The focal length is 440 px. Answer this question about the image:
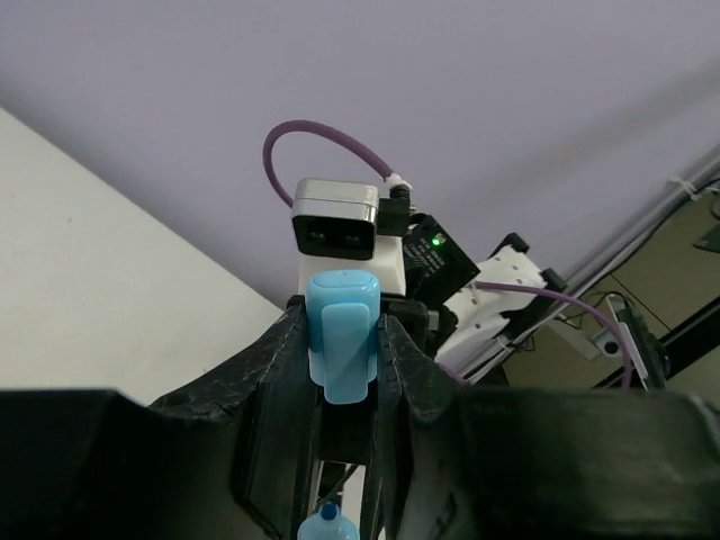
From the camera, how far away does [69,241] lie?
532 millimetres

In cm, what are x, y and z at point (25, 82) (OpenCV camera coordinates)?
(-50.2, -28.7, 65.5)

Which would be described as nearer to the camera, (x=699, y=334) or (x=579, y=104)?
(x=579, y=104)

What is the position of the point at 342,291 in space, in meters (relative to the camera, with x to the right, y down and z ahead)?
(-0.005, 0.005, 0.131)

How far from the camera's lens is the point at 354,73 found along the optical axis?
2.030 ft

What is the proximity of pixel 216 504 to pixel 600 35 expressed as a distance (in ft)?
2.279

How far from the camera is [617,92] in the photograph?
59.3 centimetres

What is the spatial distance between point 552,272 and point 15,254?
59.3cm

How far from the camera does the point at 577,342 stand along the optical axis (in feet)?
2.612

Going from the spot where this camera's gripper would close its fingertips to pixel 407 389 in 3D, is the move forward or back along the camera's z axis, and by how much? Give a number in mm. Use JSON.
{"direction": "back", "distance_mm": 68}

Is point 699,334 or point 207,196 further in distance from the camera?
point 699,334

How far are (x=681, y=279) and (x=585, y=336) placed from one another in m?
2.607

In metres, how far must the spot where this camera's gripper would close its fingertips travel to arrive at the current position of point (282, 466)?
0.059

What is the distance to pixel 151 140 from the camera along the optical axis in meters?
0.678

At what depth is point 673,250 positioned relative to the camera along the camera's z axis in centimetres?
298.4

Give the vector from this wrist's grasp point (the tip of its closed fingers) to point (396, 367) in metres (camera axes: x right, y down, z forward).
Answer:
(0.014, 0.003, -0.054)

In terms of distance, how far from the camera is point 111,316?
0.493 meters

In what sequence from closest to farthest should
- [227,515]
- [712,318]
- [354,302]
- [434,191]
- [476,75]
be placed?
1. [227,515]
2. [354,302]
3. [476,75]
4. [434,191]
5. [712,318]

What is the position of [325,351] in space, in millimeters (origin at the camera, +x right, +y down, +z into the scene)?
(-10, 24, 135)

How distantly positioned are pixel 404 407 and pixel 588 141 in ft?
2.207

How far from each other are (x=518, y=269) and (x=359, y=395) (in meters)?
0.393

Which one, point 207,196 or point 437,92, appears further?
point 207,196

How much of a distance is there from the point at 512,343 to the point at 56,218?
0.687m

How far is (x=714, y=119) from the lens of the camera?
0.598 m

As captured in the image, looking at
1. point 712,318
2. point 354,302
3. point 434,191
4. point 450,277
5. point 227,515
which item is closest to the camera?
point 227,515

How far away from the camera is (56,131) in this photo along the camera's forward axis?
2.232 ft

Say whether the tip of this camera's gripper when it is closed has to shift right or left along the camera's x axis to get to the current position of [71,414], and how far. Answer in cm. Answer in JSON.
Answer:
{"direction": "left", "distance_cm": 1.6}
